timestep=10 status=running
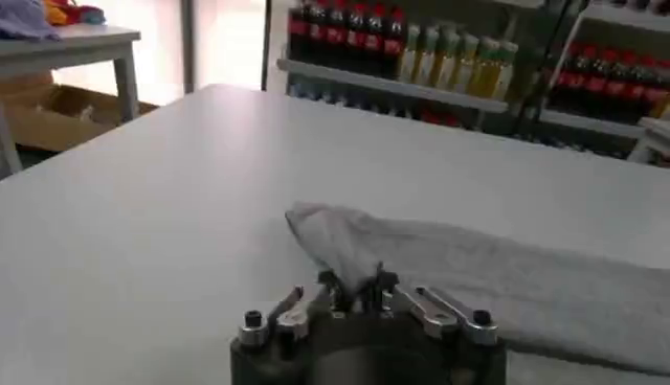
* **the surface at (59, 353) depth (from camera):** 16.0cm
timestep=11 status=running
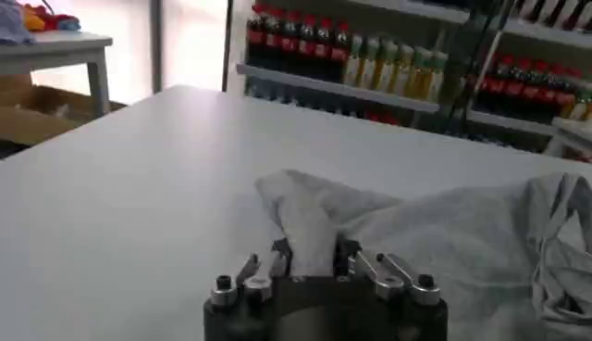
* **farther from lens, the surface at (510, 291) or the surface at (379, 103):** the surface at (379, 103)
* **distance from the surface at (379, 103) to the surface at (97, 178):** 141.2cm
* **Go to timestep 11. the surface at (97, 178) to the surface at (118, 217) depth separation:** 3.3cm
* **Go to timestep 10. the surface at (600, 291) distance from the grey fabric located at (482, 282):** 9.6cm
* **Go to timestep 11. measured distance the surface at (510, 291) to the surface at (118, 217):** 27.3cm
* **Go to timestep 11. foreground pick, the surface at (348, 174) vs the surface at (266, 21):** the surface at (348, 174)
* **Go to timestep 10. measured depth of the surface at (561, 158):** 56.9cm
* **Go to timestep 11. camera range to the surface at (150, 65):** 195.1cm
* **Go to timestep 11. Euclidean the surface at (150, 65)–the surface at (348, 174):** 201.7cm
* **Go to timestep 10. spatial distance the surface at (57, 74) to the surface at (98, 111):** 44.0cm
